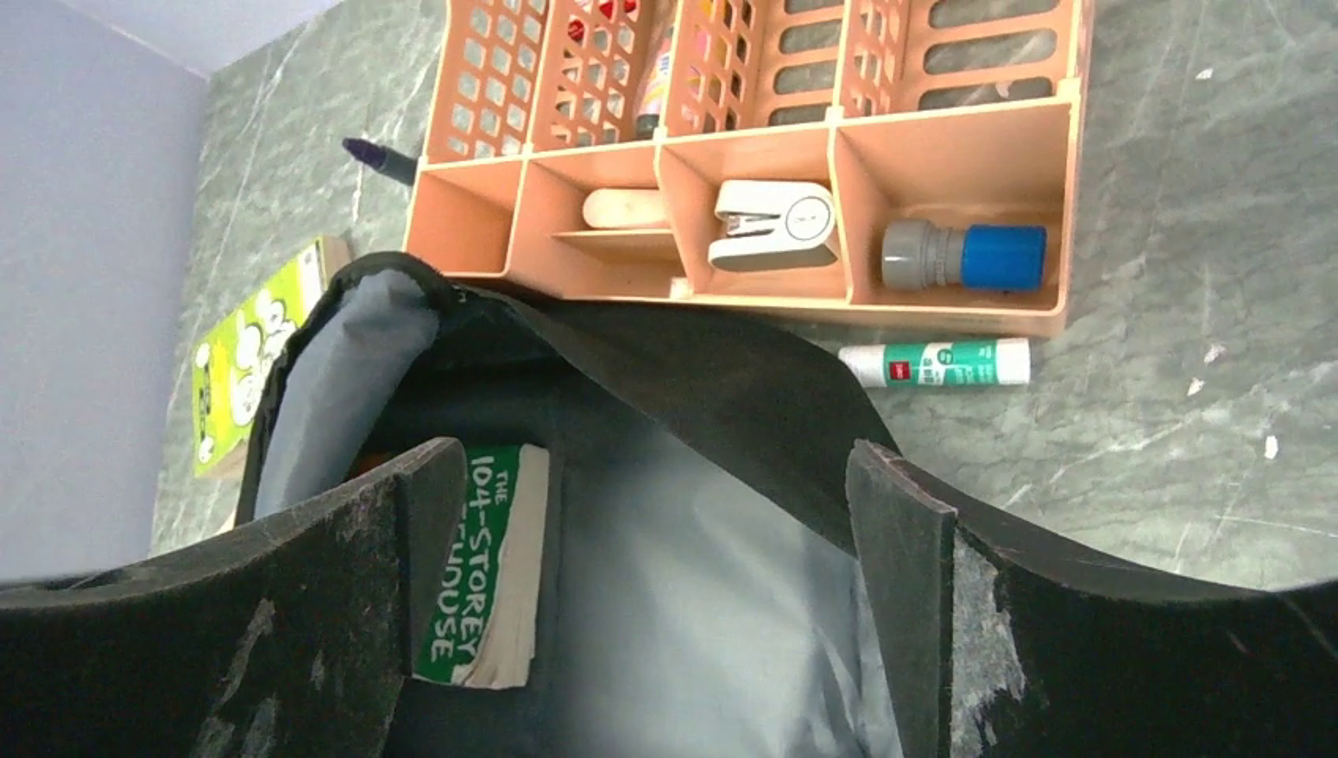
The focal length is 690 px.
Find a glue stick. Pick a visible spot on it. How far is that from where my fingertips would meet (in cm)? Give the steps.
Where the fingertips would meet: pixel (654, 462), depth ≈ 14.9 cm
Glue stick: pixel (938, 363), depth ≈ 29.8 cm
Ahead = object depth − fingertip depth = 29.8 − 14.9 = 14.9 cm
Right of the fingertips ≈ 11.8 cm
Down from the fingertips ≈ -2.4 cm
Straight-line distance = √(ahead² + right² + down²) = √(14.9² + 11.8² + (-2.4)²) = 19.2 cm
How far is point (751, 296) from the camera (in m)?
0.337
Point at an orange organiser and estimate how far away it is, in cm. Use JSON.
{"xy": [947, 166], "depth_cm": 28.3}
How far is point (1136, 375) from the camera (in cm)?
27.6
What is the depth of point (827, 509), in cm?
21.6
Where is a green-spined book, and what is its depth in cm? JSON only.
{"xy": [480, 570], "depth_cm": 37.1}
